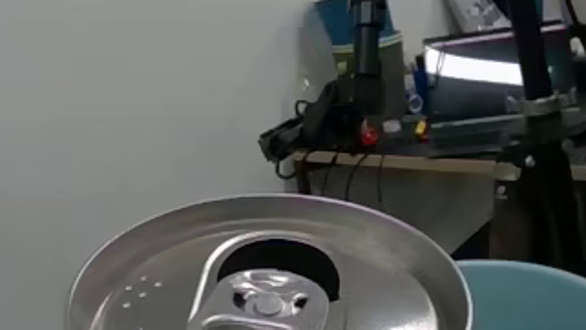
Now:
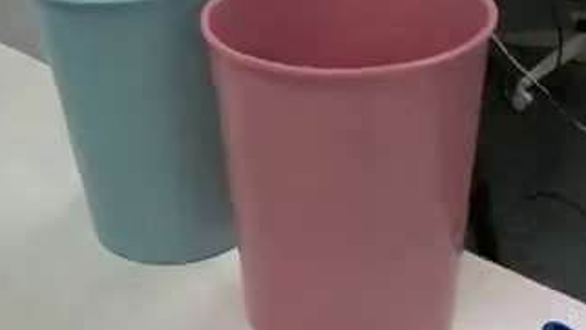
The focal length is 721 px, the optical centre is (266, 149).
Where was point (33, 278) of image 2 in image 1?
out of view
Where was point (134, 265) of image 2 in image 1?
out of view
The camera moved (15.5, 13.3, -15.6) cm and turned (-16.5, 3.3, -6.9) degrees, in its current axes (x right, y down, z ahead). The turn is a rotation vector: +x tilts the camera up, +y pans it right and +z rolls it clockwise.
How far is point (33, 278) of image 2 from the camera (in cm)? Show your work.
Same point in image 1: out of view, so can't triangulate
Depth by eye ~ 55.9 cm
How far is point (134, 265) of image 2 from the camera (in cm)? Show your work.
Same point in image 1: out of view, so can't triangulate
Depth by eye ~ 56.5 cm
